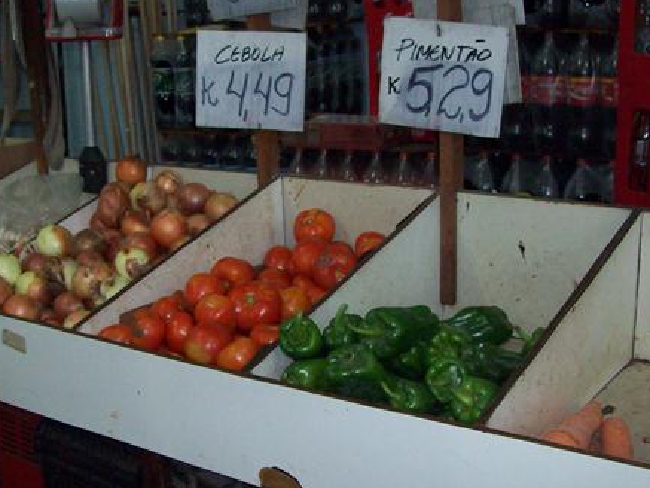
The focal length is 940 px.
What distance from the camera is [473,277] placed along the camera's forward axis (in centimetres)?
212

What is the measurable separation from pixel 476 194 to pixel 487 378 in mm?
521

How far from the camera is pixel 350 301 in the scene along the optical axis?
1.90 meters

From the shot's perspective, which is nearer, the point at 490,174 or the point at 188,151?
the point at 490,174

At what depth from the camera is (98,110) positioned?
5881 millimetres

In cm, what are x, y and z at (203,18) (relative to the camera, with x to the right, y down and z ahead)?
(-71, -130, 543)

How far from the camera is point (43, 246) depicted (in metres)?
2.47

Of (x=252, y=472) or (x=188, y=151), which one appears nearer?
(x=252, y=472)

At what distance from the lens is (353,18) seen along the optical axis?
5103mm

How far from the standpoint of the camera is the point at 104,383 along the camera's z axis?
1733 millimetres

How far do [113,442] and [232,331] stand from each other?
0.37m

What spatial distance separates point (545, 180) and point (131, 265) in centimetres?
227

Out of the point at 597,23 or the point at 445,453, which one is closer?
the point at 445,453

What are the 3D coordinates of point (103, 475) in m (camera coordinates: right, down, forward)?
(-0.48, 0.50, 2.00)

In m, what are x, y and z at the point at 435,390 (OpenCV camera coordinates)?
(0.19, 0.25, 1.61)

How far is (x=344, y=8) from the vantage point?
502cm

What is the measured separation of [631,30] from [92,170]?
183cm

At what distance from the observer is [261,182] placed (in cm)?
245

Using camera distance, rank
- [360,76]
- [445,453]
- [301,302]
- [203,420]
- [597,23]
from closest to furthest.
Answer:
[445,453]
[203,420]
[301,302]
[597,23]
[360,76]

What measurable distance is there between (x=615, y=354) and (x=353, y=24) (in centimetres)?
374

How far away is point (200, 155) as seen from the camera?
561 cm

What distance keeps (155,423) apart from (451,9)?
944 millimetres

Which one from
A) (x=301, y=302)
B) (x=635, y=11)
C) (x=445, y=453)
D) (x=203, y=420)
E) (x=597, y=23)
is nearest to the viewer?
(x=445, y=453)
